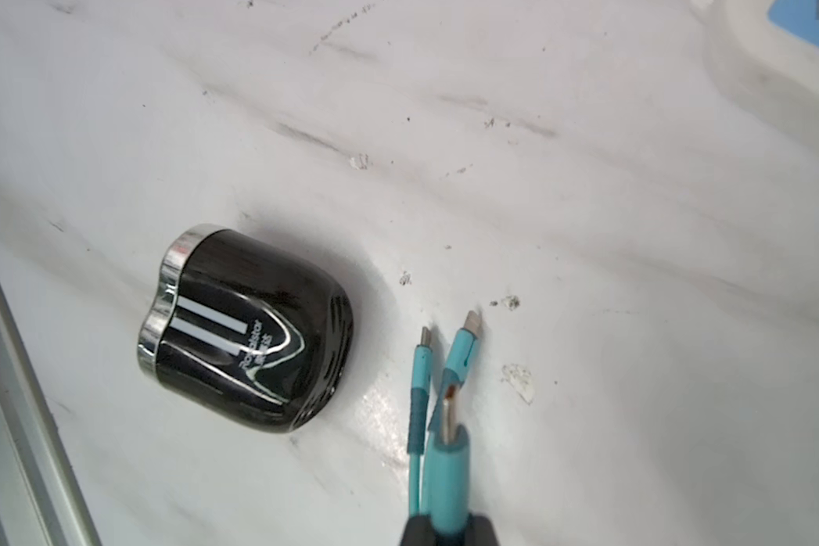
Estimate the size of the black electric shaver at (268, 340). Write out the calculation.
Physical size ≈ 6.7 cm
Endpoints: (154, 292), (343, 372)
Apparent size = sqrt((343 - 154)^2 + (372 - 292)^2) = 205 px
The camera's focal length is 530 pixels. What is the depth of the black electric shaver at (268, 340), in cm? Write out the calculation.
Distance from the camera = focal length * physical size / apparent size = 530 * 6.7 / 205 = 17.3 cm
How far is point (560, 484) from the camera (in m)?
0.16
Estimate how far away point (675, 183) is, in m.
0.16
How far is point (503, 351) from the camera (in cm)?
17.3
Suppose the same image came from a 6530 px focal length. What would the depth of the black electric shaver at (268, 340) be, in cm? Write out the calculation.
Distance from the camera = focal length * physical size / apparent size = 6530 * 6.7 / 205 = 213.4 cm
